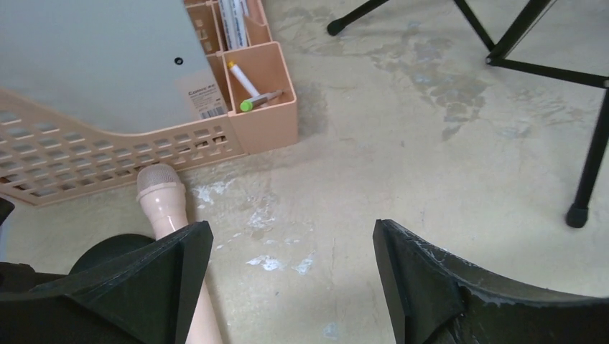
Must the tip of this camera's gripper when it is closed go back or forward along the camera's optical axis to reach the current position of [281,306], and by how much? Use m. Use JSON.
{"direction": "forward", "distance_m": 0.170}

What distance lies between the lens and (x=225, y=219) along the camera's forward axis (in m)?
0.352

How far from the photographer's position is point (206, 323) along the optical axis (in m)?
0.286

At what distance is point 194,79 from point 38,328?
0.958 ft

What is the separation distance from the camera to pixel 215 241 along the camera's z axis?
1.123ft

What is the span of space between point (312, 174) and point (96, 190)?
0.255 metres

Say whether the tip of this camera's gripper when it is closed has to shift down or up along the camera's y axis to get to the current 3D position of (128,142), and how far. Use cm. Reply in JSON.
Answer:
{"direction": "up", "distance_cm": 5.7}

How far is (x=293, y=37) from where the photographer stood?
455mm

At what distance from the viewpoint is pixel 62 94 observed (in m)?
0.273

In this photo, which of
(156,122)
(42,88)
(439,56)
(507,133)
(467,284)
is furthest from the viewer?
(439,56)

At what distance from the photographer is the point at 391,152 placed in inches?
15.14

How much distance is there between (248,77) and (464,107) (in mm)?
283

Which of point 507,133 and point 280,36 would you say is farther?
point 280,36

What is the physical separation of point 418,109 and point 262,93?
0.205m

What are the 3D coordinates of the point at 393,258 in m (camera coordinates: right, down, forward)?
(0.037, 0.036, 0.134)

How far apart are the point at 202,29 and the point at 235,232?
24.5cm

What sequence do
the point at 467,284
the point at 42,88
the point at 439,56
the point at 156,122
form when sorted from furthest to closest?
the point at 439,56
the point at 156,122
the point at 42,88
the point at 467,284

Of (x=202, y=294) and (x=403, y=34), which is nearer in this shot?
(x=202, y=294)

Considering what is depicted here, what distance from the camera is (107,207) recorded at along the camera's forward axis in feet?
1.166

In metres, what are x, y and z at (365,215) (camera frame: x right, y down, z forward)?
(0.064, 0.046, 0.354)

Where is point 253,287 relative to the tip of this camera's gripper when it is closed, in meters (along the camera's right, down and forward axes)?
(-0.051, 0.094, 0.177)

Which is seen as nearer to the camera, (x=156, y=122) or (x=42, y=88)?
(x=42, y=88)

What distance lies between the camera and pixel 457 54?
0.443m

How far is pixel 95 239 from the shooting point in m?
0.341

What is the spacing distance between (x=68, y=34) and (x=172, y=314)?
25.1cm

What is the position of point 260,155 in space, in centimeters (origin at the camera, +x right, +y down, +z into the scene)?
(-6.0, -2.4, 38.2)

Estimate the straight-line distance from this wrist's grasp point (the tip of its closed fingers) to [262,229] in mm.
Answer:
208
